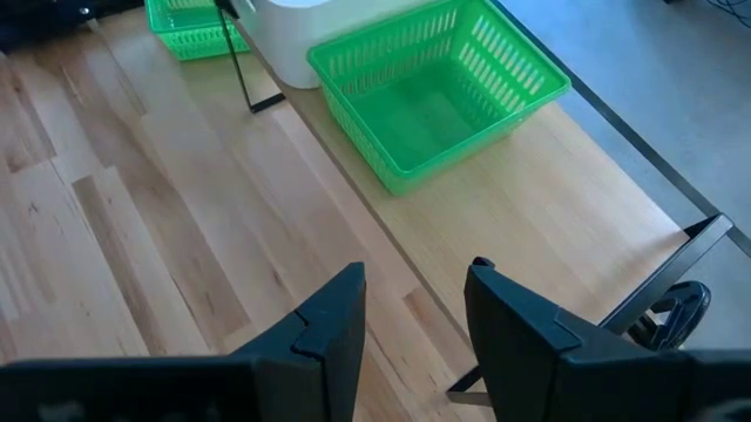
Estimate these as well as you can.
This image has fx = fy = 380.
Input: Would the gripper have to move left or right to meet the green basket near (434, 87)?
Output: Right
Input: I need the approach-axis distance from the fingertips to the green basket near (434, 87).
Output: 252 mm
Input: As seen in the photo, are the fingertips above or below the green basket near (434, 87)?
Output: Below
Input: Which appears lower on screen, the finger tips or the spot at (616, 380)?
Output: The spot at (616, 380)
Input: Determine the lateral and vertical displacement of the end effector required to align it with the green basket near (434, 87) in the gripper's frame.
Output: 34 mm to the right, then 41 mm up
